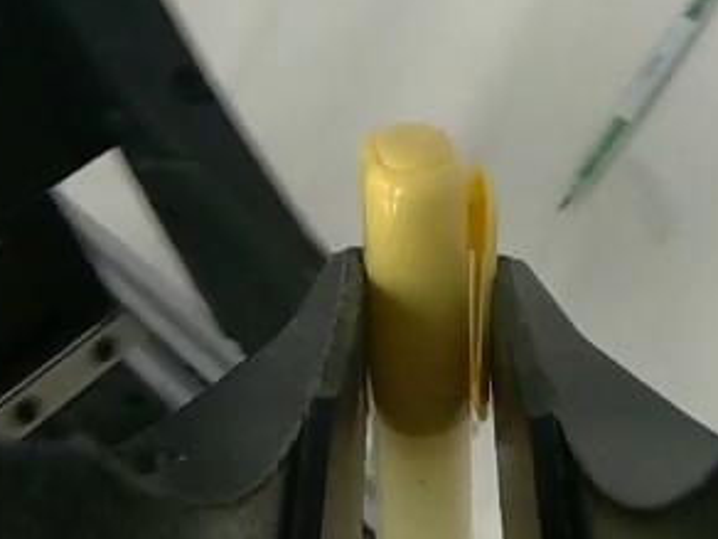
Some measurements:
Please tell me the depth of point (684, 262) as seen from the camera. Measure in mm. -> Looks like 362mm.
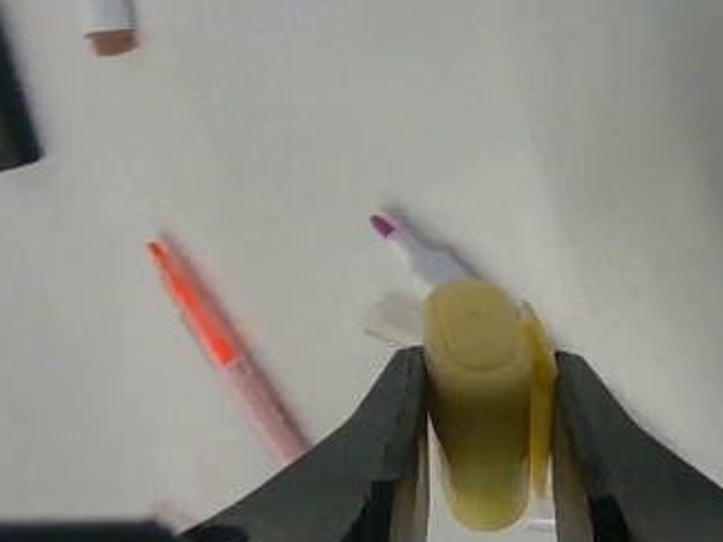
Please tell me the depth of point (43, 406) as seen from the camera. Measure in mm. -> Looks like 352mm.
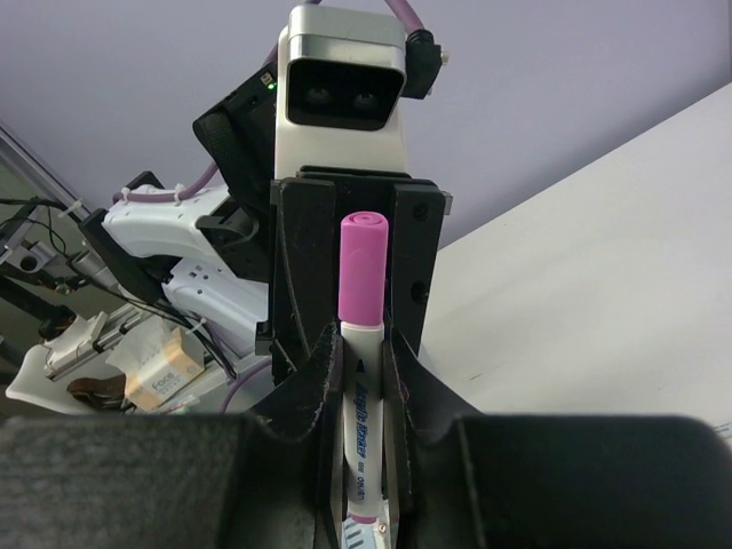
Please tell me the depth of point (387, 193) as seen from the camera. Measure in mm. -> Looks like 184mm.
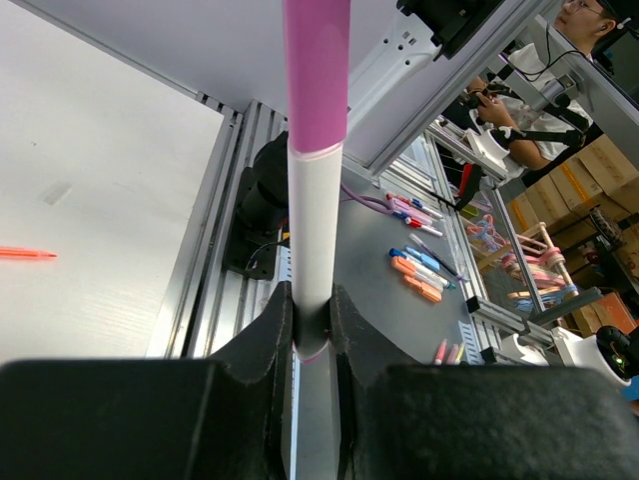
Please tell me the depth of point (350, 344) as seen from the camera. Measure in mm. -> Looks like 88mm.
